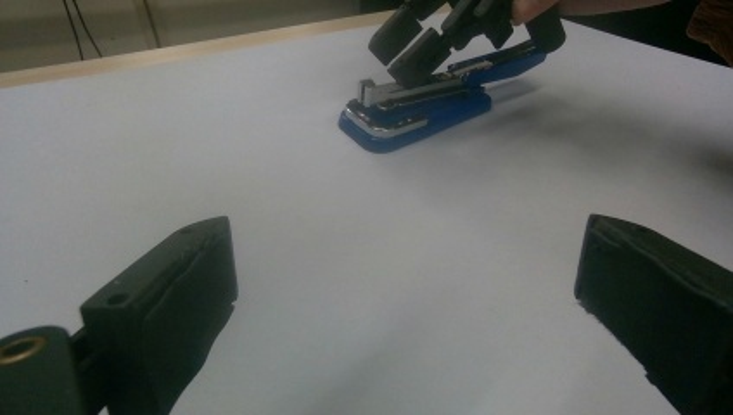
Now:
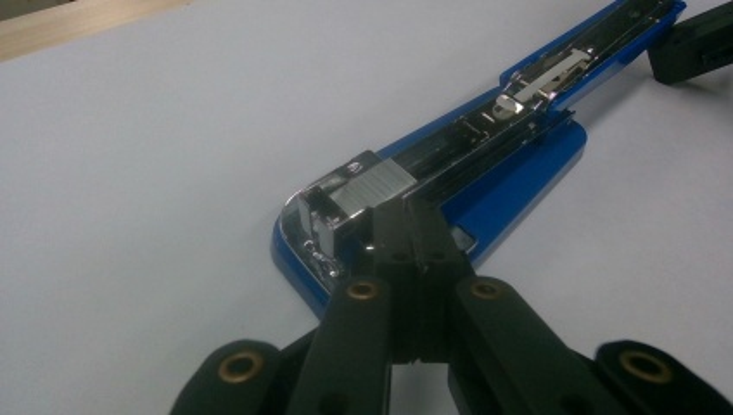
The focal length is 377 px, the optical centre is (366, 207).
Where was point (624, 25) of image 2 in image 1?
[512, 54]
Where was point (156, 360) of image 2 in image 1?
[293, 146]
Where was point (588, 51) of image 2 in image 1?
[492, 61]
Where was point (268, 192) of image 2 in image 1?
[338, 107]
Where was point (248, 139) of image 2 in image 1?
[328, 90]
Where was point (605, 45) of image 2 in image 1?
[501, 61]
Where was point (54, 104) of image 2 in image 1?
[233, 70]
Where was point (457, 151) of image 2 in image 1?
[423, 84]
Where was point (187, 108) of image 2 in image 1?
[297, 77]
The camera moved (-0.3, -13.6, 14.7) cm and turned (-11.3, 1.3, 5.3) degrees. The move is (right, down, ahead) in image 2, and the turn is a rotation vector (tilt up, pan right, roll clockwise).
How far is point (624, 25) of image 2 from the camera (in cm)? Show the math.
Match in image 1: (512, 54)
Lens distortion: small
Without the rotation = (512, 54) rotated by (11.3, -1.3, -5.3) degrees = (498, -54)
Shift in x = 498 - 624 = -126 px
Pixels from centre = 498 - 366 = 132 px
Depth = (focal length * move right - pixels from centre * move ahead) / shift = (377 * (-0.3) - 132 * 14.7) / (-126) = (-113.1 - 1940.4) / (-126) = -2053.5 / (-126) = 16.3 cm
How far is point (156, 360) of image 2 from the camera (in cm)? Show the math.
Match in image 1: (293, 146)
Lens distortion: small
Without the rotation = (293, 146) rotated by (11.3, -1.3, -5.3) degrees = (271, 74)
Shift in y = 74 - 360 = -286 px
Pixels from centre = 74 - 207 = -133 px
Depth = (focal length * move down - pixels from centre * move ahead) / shift = (377 * (-13.6) - (-133) * 14.7) / (-286) = (-5127.2 - (-1955.1)) / (-286) = -3172.1 / (-286) = 11.1 cm
